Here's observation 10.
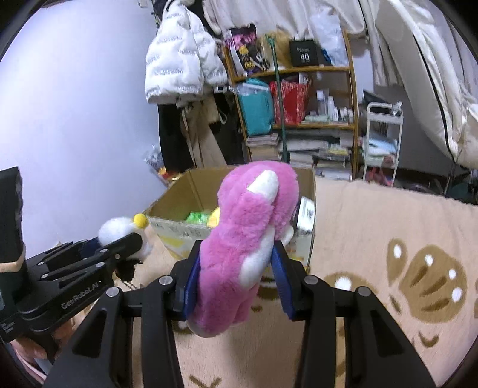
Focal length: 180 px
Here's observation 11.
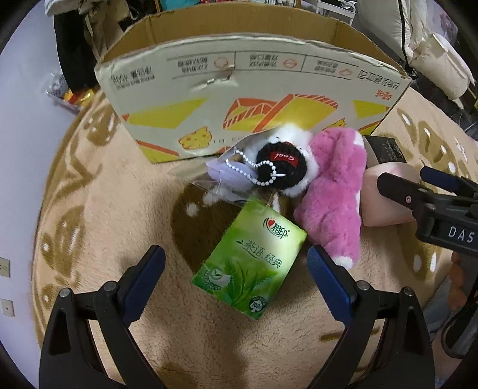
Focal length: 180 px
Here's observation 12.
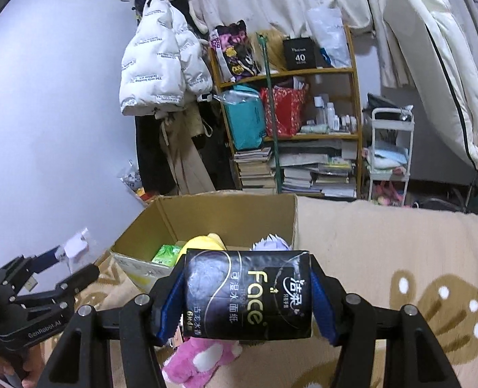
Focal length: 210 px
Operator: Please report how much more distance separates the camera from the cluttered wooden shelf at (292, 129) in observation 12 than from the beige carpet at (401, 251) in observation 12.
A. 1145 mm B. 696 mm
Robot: B. 696 mm
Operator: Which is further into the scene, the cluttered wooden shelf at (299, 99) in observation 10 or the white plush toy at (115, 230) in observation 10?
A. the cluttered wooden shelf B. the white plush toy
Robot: A. the cluttered wooden shelf
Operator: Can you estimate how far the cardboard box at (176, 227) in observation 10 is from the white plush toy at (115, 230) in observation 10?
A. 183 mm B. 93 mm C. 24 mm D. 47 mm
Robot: B. 93 mm
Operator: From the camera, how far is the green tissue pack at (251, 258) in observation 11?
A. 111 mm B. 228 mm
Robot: A. 111 mm
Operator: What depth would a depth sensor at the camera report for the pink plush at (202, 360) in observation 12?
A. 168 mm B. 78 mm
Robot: A. 168 mm
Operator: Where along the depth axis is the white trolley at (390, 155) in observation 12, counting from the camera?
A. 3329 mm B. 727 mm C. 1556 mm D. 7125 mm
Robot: B. 727 mm
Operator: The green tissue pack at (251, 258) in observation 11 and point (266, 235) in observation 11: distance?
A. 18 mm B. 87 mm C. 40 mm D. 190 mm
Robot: A. 18 mm
